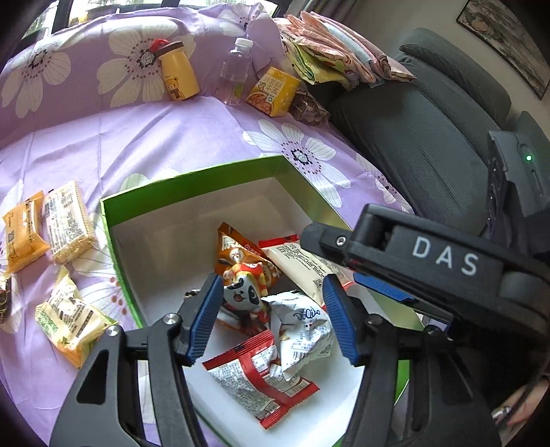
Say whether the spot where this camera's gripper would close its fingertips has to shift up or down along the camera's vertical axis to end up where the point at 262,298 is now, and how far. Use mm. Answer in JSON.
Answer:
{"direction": "down", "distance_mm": 26}

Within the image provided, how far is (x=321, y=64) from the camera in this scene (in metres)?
0.495

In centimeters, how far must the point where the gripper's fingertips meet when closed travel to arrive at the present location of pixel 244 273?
4.0

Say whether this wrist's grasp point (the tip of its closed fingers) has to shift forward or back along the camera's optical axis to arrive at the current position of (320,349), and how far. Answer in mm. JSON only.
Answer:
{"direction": "forward", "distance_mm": 32}

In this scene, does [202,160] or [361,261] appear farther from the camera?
[202,160]

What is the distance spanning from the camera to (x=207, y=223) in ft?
0.763

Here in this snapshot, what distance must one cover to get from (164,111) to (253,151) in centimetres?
19.6

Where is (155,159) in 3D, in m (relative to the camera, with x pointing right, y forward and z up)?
(-0.168, 0.252, 0.092)

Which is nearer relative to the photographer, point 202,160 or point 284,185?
point 284,185

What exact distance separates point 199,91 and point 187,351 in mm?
507

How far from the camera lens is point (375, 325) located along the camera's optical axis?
0.071 m

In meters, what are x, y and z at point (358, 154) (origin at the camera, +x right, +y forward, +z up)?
(0.229, 0.534, 0.195)

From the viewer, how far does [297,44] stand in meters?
0.446

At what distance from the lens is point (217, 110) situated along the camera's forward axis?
1.226 feet

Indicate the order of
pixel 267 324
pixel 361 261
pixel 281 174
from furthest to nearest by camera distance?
1. pixel 281 174
2. pixel 267 324
3. pixel 361 261

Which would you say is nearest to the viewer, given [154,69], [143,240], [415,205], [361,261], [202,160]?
[361,261]

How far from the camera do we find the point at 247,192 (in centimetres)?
26.1

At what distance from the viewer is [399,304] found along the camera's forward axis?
189mm

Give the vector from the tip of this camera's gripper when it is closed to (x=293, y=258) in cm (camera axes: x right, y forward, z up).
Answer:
(1.7, 7.7, 0.2)

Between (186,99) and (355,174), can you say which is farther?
(355,174)

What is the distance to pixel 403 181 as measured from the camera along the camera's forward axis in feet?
1.765

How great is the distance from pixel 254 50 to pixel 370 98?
425 millimetres

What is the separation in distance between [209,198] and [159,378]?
7.70 inches

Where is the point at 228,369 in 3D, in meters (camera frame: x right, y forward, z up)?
(-0.039, 0.139, -0.117)

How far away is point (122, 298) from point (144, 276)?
1.28 inches

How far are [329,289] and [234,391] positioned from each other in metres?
0.119

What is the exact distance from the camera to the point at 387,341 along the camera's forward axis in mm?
61
